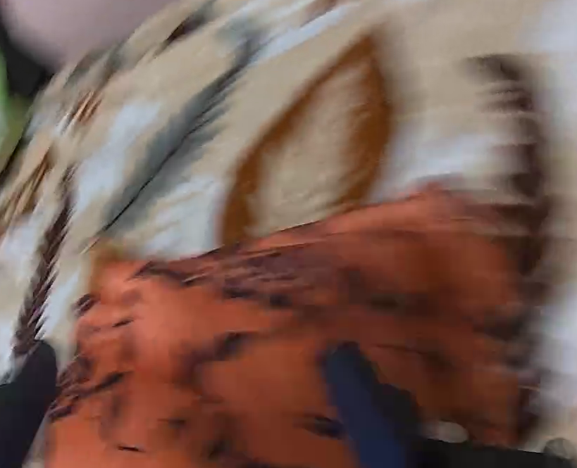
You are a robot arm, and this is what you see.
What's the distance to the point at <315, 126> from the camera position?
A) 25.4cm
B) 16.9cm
A
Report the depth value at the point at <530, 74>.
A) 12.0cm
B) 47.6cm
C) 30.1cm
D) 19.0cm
D
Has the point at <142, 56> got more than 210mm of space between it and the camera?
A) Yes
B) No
A
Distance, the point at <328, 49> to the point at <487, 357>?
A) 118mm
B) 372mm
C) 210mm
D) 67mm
C
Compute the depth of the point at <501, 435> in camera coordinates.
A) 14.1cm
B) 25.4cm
A
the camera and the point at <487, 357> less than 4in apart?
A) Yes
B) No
B
